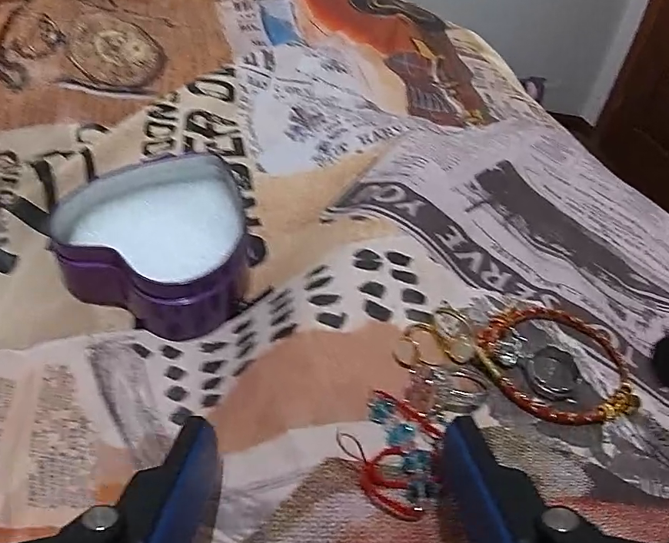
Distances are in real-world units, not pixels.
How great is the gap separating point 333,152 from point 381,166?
0.05m

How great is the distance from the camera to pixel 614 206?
0.997ft

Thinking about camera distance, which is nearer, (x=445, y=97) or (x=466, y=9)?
(x=445, y=97)

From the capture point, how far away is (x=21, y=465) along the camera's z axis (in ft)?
0.43

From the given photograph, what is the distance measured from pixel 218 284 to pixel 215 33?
0.53 meters

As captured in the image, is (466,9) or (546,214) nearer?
(546,214)

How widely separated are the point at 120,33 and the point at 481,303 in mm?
529

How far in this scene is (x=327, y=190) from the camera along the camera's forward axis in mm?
269

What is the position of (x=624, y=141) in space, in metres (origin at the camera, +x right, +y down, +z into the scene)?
(1.281, -0.601, 1.764)

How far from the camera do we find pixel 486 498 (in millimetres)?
81

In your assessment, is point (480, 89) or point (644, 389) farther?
point (480, 89)

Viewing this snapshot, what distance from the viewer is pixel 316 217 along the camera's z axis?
25.1 centimetres

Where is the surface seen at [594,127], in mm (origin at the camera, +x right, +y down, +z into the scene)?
(1221, -701, 1925)

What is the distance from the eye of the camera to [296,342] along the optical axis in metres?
0.16

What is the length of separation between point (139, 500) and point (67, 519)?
0.08 meters

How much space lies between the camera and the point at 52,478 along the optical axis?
0.13 meters

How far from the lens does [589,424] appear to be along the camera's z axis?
0.455 feet

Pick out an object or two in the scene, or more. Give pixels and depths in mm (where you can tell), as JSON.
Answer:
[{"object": "red-and-gold braided bracelet", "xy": [560, 366]}, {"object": "purple heart-shaped tin", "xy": [151, 250], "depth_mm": 203}]
